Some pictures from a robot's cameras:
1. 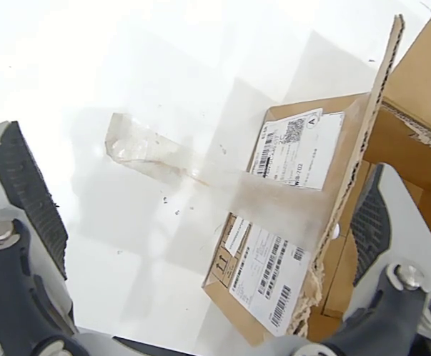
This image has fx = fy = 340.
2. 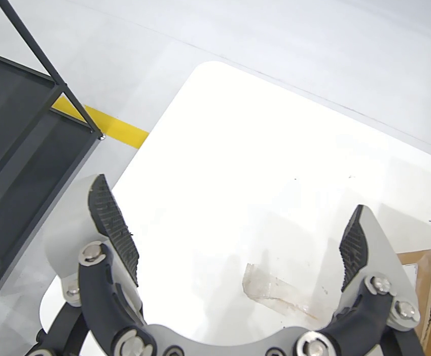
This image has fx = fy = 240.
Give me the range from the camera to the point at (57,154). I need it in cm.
108.3 cm, roughly.
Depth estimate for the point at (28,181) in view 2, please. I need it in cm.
Maybe 102.8 cm.
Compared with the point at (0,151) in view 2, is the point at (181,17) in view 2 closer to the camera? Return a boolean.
False
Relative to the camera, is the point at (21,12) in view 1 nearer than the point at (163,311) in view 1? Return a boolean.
True
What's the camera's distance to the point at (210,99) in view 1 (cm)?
40.3 cm.
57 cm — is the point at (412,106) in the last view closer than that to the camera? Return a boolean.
False
